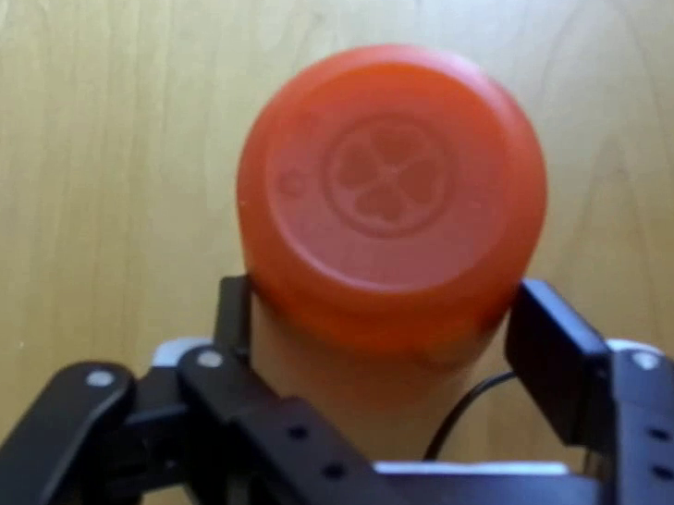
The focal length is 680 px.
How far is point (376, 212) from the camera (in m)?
0.138
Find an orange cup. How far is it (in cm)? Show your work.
Location: (389, 177)
Opposite edges: (384, 359), (398, 46)
Size in pixels = sqrt((398 - 384)**2 + (359 - 46)**2) = 313 px
Actual size ~ 6.8 cm
Depth = focal length * actual size / size in pixels = 680 * 6.8 / 313 = 14.8 cm
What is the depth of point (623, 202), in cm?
22.7
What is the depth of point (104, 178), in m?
0.258
